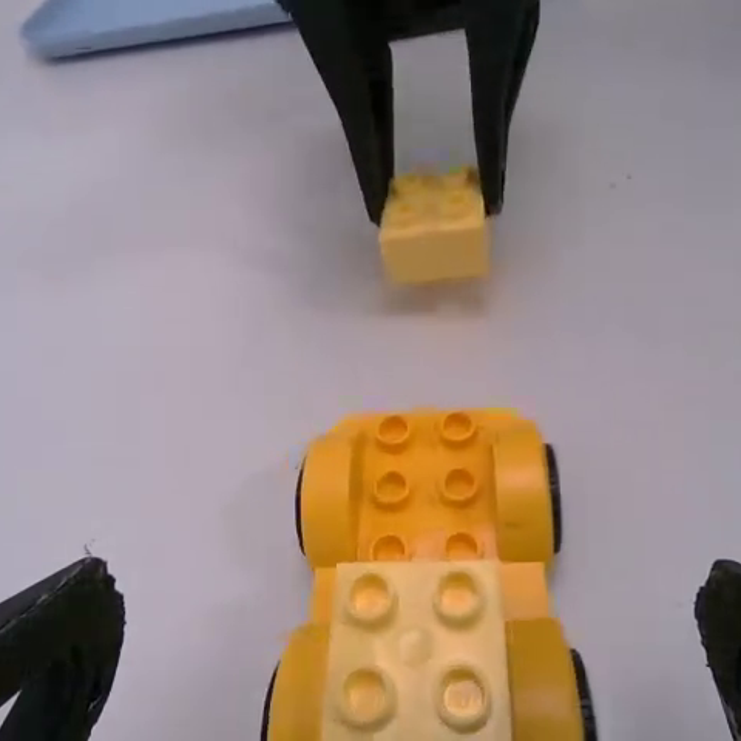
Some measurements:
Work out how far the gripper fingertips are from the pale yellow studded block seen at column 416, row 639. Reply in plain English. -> Measured at the fingertips, my distance to the pale yellow studded block seen at column 416, row 639 is 17 millimetres.
